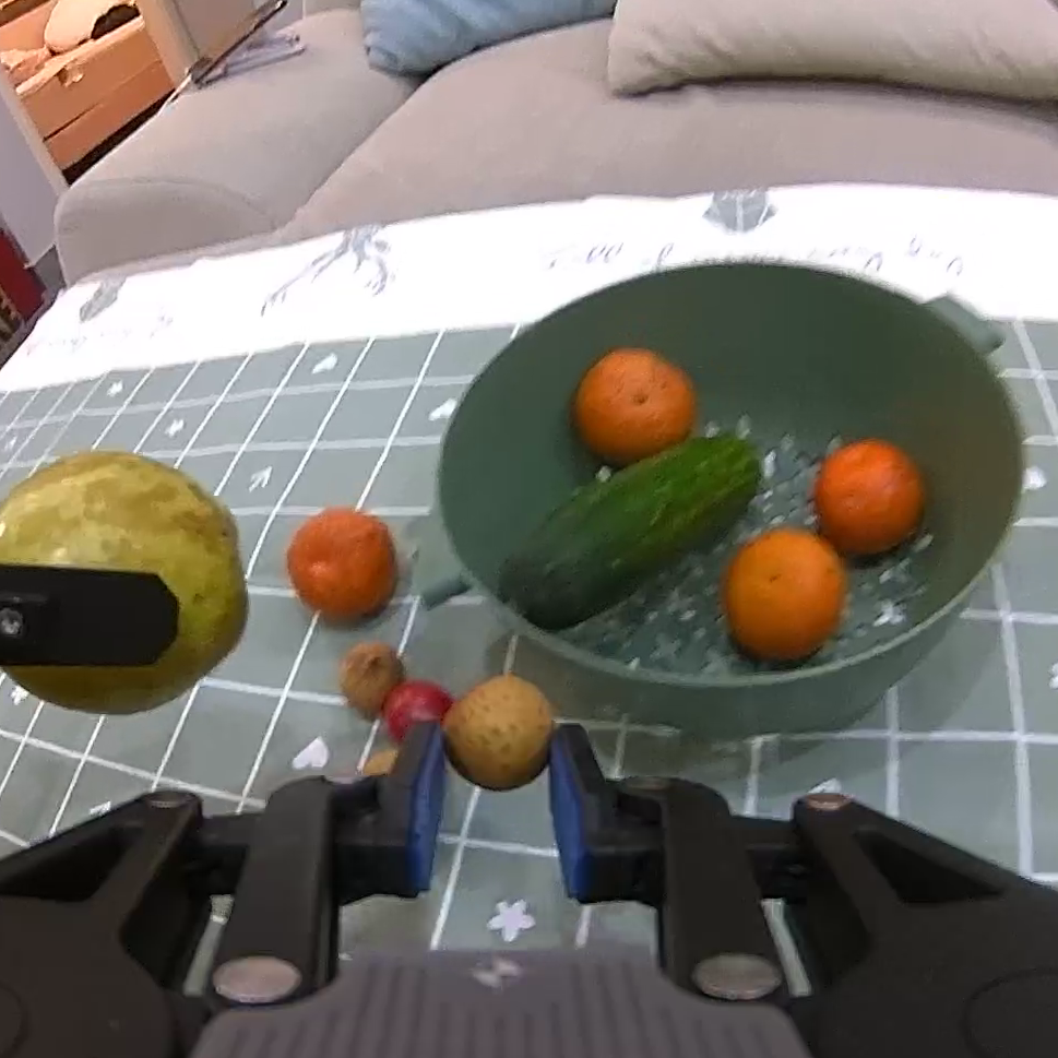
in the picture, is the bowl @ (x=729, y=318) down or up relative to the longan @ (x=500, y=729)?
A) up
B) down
A
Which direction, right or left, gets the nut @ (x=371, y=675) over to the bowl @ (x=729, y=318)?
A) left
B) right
B
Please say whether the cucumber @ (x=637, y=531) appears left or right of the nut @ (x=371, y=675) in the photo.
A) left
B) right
B
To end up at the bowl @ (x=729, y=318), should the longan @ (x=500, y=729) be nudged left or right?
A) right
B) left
A
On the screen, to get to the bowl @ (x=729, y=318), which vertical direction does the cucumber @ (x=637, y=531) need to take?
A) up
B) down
A
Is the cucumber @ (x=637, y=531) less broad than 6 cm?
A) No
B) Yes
B
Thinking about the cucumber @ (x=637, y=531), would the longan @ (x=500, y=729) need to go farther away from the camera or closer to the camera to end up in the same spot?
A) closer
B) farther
B
